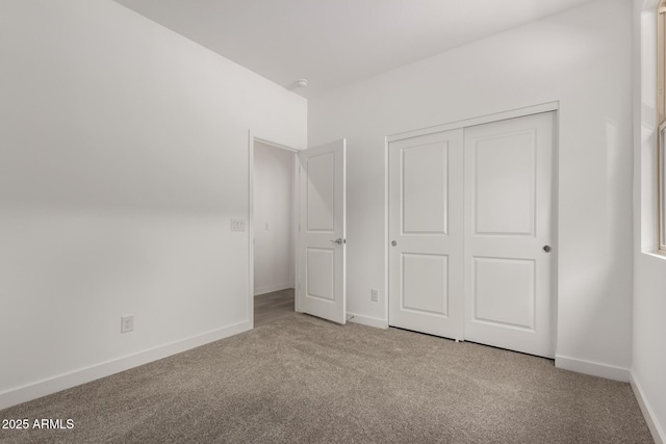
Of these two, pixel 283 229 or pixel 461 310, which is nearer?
pixel 461 310

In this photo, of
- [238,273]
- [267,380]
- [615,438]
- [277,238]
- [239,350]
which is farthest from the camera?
[277,238]

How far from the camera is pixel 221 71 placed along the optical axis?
305 centimetres

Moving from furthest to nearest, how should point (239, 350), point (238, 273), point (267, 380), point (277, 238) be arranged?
point (277, 238), point (238, 273), point (239, 350), point (267, 380)

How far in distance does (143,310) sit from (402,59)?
10.5 ft

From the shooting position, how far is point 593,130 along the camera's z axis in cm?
226

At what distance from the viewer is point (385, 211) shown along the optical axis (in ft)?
11.0

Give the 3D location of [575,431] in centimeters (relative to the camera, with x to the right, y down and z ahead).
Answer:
(125, 108, 163)

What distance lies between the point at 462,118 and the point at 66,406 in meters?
3.56

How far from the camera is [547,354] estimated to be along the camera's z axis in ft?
8.17

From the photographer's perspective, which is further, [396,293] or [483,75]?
[396,293]

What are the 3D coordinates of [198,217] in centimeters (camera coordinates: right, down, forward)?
(-122, -4, 286)

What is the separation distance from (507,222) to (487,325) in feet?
3.04

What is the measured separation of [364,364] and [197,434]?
123 cm

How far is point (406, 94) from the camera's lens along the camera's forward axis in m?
3.21

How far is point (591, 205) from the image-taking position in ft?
7.39

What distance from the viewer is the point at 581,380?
2.17 metres

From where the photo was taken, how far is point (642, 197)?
74.2 inches

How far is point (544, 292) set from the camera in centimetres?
252

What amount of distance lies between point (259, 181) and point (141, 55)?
9.31 feet

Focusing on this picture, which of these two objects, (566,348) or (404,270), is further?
(404,270)

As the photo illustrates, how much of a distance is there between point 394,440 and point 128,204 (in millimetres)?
2366

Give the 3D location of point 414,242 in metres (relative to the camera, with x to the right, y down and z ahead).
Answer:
(0.82, 0.21, 3.19)
